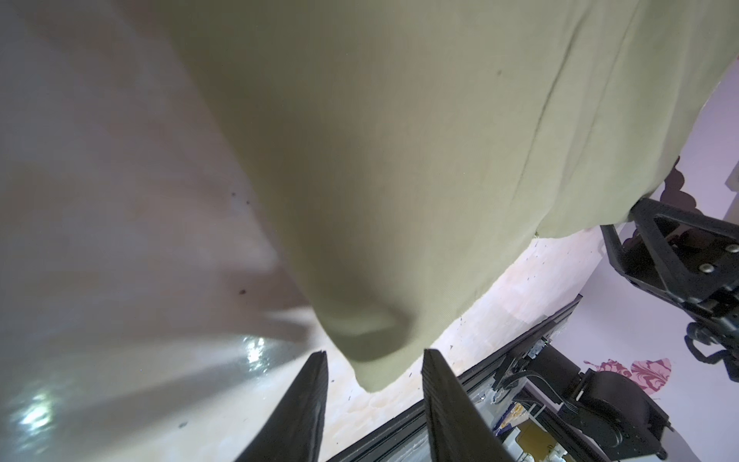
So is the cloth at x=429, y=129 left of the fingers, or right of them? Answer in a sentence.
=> The side of the gripper that the cloth is on is the right.
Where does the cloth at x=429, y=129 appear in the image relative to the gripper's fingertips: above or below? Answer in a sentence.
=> In the image, the cloth at x=429, y=129 is above the gripper's fingertips.
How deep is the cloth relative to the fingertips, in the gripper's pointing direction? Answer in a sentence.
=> The approach-axis offset between the TCP and the cloth is 0.8 cm.
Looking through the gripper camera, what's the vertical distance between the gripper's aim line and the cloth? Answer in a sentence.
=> In the wrist view, the vertical jog that puts the tool tip in line with the cloth is 7.8 cm up.
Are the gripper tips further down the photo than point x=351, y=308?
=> Yes.
